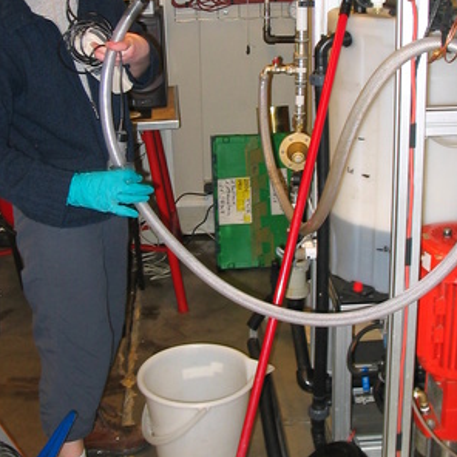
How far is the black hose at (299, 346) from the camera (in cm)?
208.0
